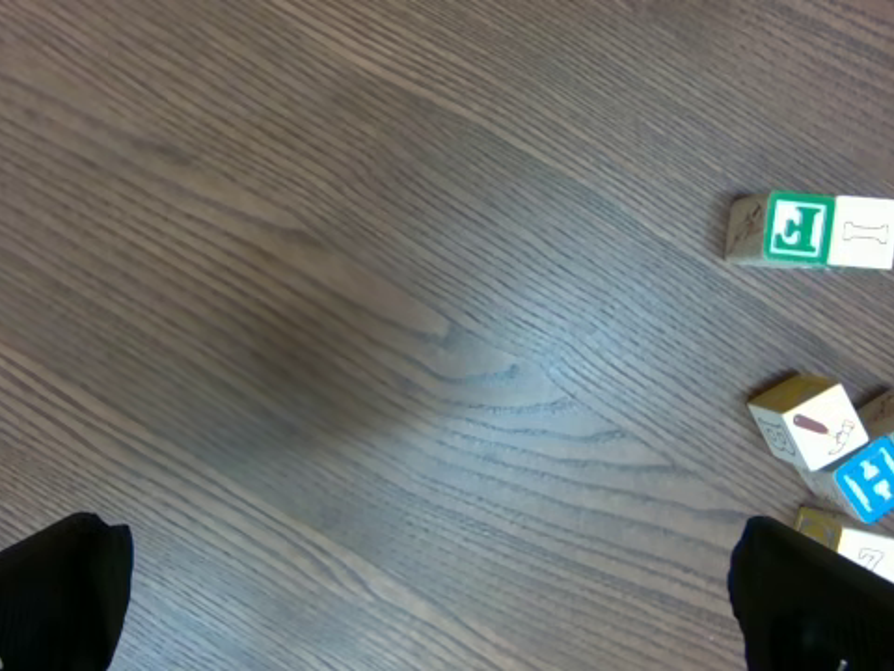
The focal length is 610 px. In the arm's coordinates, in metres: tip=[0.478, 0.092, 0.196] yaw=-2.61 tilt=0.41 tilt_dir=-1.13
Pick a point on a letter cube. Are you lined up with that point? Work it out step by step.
Letter cube: at (805, 416)
Spot straight below the gripper: (389, 388)
Offset right in the picture ≈ 0.187 m
Offset up in the picture ≈ -0.008 m
Picture right, in the arm's axes = (cos(yaw), sin(yaw)) = (cos(-2.61), sin(-2.61)) = (-0.862, -0.507)
Picture up, in the arm's axes = (-sin(yaw), cos(yaw)) = (0.507, -0.862)
Move = offset right × picture right + offset up × picture up = 0.187 × (-0.862, -0.507) + (-0.008) × (0.507, -0.862) = (-0.165, -0.088) m
Goal = tip + move = (0.478, 0.092) + (-0.165, -0.088) = (0.313, 0.004) m
Distance to move = √((-0.165)² + (-0.088)²) = 0.187 m
Lined up (within 0.02 m)? 0.187 ≥ 0.02, so no
